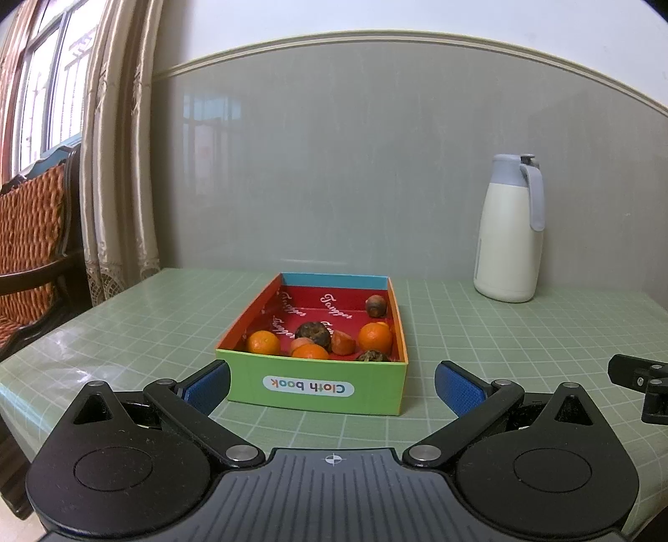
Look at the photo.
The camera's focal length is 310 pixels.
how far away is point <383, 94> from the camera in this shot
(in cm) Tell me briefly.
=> 56.2 centimeters, roughly.
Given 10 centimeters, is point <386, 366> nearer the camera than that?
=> No
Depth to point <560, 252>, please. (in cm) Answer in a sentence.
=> It's about 57.9 centimeters away.
